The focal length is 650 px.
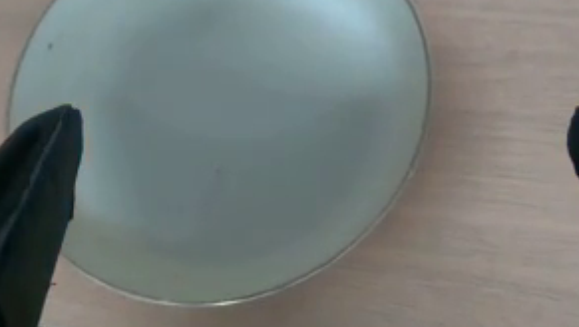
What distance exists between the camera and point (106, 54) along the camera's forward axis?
0.248 meters

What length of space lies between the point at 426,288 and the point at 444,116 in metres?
0.058

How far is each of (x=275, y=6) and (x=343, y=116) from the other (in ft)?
0.173

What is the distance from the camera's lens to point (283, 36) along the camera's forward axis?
0.798 feet

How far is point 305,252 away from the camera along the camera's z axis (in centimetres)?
20.2

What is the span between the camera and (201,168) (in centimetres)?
23.4

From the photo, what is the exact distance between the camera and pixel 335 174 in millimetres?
221

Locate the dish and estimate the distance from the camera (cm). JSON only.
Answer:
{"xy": [221, 104], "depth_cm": 24.1}

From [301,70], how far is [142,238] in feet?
0.271

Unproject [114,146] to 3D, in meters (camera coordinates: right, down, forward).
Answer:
(-0.065, -0.006, 0.240)

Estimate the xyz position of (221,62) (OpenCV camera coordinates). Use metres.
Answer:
(-0.026, -0.038, 0.245)

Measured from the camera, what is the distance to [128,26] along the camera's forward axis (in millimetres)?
250

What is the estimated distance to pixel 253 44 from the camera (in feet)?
0.802

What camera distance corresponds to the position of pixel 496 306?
0.652 feet

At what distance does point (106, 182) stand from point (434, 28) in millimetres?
131
